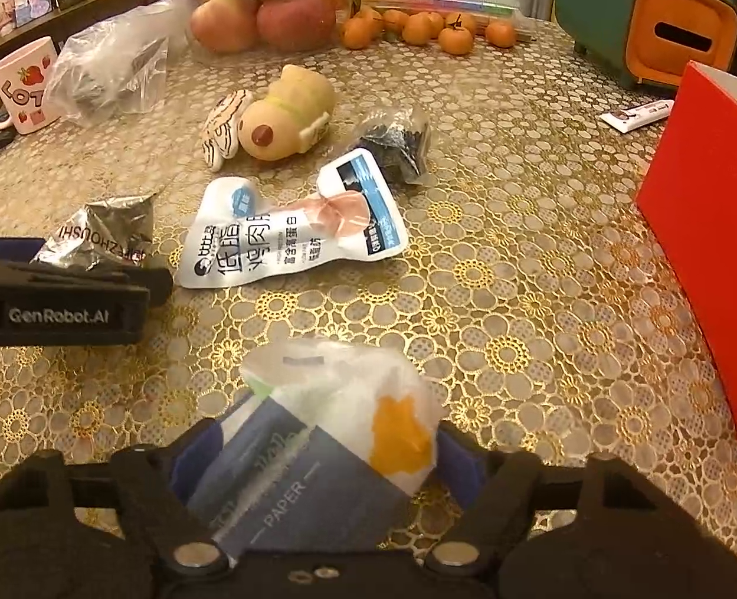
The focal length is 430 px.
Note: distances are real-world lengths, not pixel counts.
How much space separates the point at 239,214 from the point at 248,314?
58mm

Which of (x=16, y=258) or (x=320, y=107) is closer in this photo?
(x=16, y=258)

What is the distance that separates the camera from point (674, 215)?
0.213 meters

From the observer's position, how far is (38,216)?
26.8 centimetres

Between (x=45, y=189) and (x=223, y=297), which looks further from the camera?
(x=45, y=189)

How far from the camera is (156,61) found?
1.176ft

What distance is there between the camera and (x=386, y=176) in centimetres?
24.3

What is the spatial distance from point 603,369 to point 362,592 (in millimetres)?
175

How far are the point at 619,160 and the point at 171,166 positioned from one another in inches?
13.25

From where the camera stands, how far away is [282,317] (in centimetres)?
20.4

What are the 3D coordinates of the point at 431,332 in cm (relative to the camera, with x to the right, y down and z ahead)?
(2.9, 1.5, 19.7)

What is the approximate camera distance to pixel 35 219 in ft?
0.873

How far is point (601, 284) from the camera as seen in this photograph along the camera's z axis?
21.4 centimetres

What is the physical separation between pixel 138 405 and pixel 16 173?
1.082ft

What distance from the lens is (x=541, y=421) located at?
0.555 ft

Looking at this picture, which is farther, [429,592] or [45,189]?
[45,189]

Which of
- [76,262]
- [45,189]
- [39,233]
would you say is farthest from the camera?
[45,189]

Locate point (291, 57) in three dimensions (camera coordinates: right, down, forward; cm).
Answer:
(-7.4, -25.1, 40.0)

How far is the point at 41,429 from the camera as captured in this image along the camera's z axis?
165 mm

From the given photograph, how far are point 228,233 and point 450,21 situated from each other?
38.1 cm

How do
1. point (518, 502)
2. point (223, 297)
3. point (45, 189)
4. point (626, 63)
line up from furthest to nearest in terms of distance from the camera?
point (626, 63)
point (45, 189)
point (223, 297)
point (518, 502)

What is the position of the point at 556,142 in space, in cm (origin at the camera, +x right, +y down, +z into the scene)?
(14.4, -11.9, 29.7)

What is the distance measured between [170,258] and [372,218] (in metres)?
0.115
